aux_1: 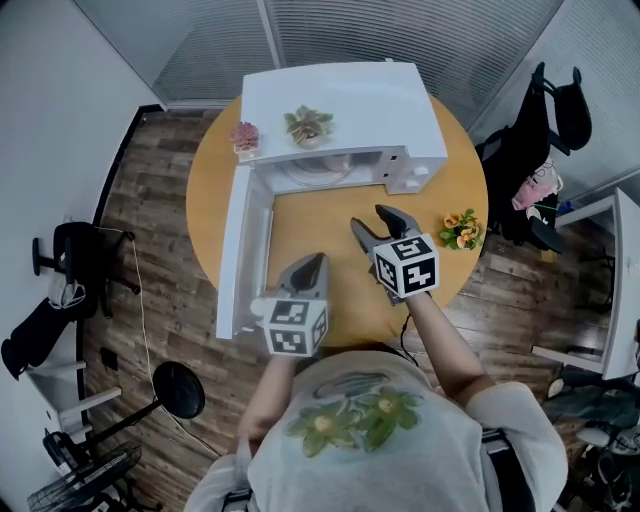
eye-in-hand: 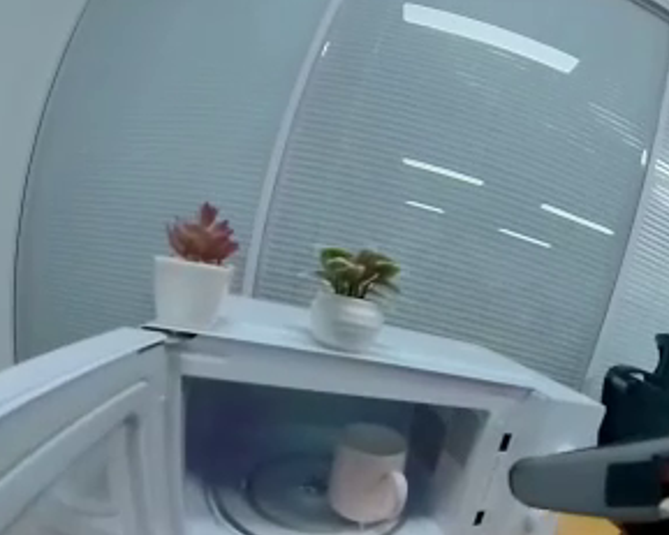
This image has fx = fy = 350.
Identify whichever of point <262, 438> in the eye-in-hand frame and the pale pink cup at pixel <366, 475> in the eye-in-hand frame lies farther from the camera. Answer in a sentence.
It's point <262, 438> in the eye-in-hand frame.
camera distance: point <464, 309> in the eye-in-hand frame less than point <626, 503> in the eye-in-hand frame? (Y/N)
N.
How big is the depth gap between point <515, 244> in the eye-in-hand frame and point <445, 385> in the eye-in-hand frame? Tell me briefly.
About 26.1 inches further away.
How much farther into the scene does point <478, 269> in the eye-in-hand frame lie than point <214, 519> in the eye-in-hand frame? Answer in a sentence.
Point <478, 269> in the eye-in-hand frame is 25.6 inches farther back.
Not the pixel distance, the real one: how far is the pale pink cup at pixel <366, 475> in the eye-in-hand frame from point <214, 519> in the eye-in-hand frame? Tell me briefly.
Around 6.8 inches.
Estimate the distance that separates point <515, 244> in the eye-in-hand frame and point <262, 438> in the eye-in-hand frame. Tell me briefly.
Around 33.1 inches.
